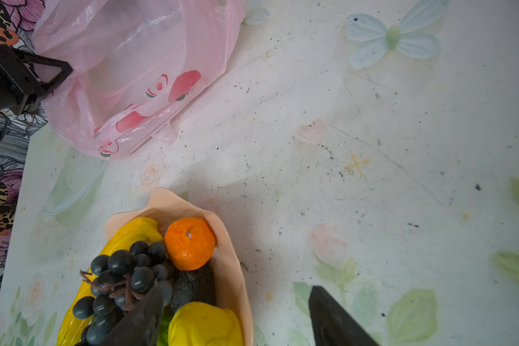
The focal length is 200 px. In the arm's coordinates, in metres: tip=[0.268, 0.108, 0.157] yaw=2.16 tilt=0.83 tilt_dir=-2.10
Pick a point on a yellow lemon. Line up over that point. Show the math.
Yellow lemon: at (204, 327)
Spot straight below the gripper: (293, 263)
Error right in the image ≈ -0.060 m
Error up in the image ≈ -0.043 m
Image right, in the arm's axes = (cos(yaw), sin(yaw)) = (cos(2.16), sin(2.16)) = (-0.556, 0.831)
Image up, in the arm's axes = (-sin(yaw), cos(yaw)) = (-0.831, -0.556)
Move = error right × image right + error up × image up = -0.060 × (-0.556, 0.831) + (-0.043) × (-0.831, -0.556) = (0.069, -0.026) m
Goal = tip + move = (0.268, 0.108) + (0.069, -0.026) = (0.337, 0.082) m
Length of the move = √(0.069² + (-0.026)²) = 0.074 m
Lined up before the move (within 0.02 m)? 0.074 ≥ 0.02, so no
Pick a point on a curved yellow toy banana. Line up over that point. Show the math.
Curved yellow toy banana: at (140, 230)
Spot straight below the gripper: (293, 263)
Error right in the image ≈ -0.166 m
Error up in the image ≈ 0.033 m
Image right, in the arm's axes = (cos(yaw), sin(yaw)) = (cos(2.16), sin(2.16)) = (-0.556, 0.831)
Image up, in the arm's axes = (-sin(yaw), cos(yaw)) = (-0.831, -0.556)
Move = error right × image right + error up × image up = -0.166 × (-0.556, 0.831) + 0.033 × (-0.831, -0.556) = (0.065, -0.156) m
Goal = tip + move = (0.268, 0.108) + (0.065, -0.156) = (0.333, -0.048) m
Length of the move = √(0.065² + (-0.156)²) = 0.169 m
Lined up before the move (within 0.02 m)? 0.169 ≥ 0.02, so no
